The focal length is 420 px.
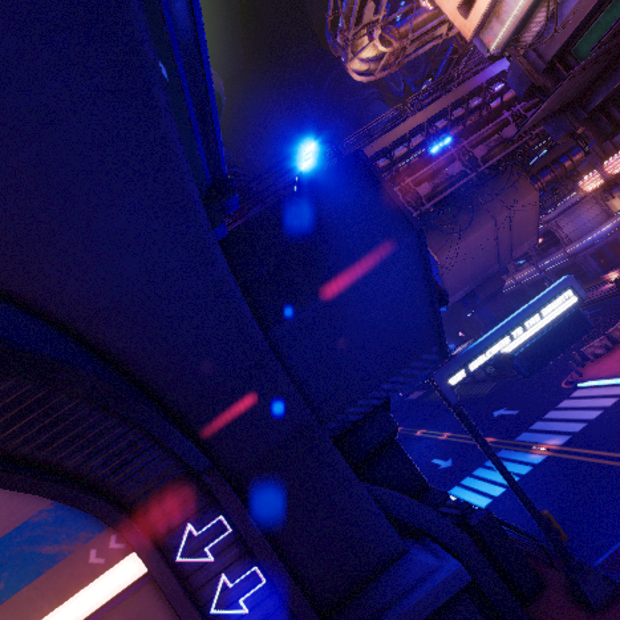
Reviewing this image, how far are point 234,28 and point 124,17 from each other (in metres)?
92.1

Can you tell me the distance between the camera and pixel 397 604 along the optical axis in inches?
353

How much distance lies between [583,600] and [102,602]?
12.5m

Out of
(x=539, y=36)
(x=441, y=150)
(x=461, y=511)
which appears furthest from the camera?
(x=441, y=150)

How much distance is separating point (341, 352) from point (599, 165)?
17592 mm

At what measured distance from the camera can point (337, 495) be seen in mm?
9864

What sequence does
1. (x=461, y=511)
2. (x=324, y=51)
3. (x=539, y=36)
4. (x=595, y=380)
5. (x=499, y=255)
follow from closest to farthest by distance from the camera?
(x=461, y=511) → (x=539, y=36) → (x=595, y=380) → (x=499, y=255) → (x=324, y=51)

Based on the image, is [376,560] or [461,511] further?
[461,511]

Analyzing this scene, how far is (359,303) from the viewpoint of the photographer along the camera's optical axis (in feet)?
37.4

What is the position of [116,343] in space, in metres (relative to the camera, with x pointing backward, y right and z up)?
(-6.79, -3.21, -0.57)

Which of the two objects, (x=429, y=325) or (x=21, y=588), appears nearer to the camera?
(x=21, y=588)

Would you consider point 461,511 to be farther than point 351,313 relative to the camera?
Yes

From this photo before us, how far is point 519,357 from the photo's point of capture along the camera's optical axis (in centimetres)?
1243

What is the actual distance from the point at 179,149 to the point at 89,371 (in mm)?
3197

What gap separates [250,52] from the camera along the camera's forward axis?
84208mm

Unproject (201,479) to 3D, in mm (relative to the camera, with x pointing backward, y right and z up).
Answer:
(-9436, -2564, -4007)

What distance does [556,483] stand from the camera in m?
17.5

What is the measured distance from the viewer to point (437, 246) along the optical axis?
3344 cm

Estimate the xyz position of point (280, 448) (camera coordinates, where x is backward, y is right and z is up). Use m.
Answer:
(-9.99, -0.73, -3.39)

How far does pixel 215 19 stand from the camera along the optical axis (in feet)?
251

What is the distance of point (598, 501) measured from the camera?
592 inches

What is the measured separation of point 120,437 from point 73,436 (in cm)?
97

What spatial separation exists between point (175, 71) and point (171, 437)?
6393 millimetres
